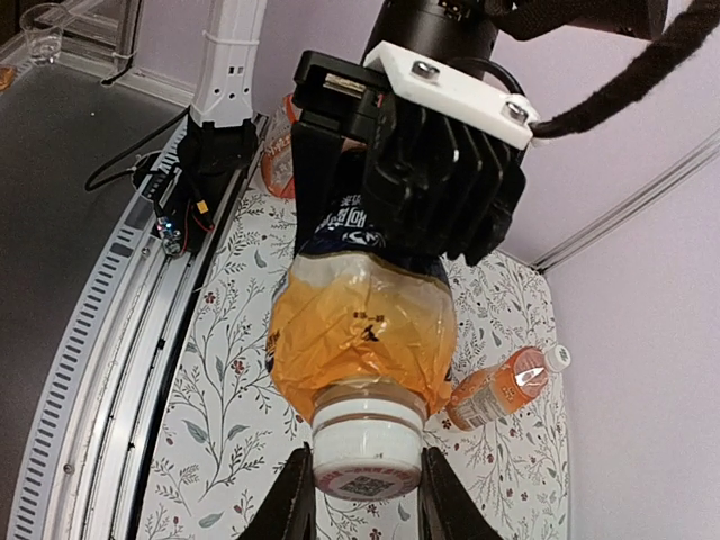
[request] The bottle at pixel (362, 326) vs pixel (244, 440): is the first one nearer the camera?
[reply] Yes.
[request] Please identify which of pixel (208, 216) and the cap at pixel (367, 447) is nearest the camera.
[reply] The cap at pixel (367, 447).
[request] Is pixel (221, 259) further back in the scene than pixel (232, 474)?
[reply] Yes.
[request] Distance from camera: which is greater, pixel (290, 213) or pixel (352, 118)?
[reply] Pixel (290, 213).
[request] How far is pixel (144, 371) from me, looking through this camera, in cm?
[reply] Around 36.7 centimetres.
